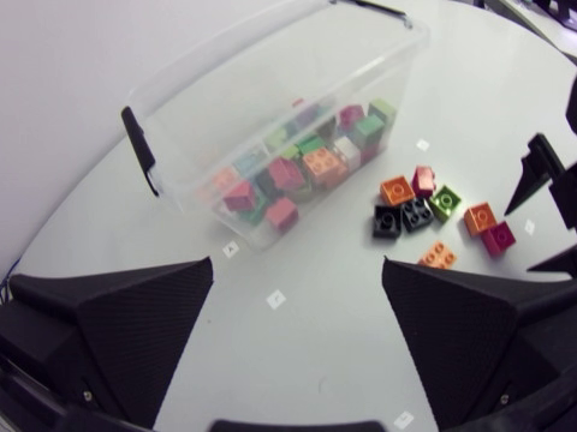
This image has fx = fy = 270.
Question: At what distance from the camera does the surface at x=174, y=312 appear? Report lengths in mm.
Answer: Roughly 75 mm

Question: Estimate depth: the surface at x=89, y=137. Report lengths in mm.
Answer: Roughly 436 mm

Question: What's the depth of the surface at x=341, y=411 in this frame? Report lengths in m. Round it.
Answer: Roughly 0.23 m

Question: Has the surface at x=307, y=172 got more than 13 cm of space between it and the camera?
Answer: Yes

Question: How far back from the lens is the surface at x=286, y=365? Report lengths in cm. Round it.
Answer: Roughly 26 cm

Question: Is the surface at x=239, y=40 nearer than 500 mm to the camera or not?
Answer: Yes

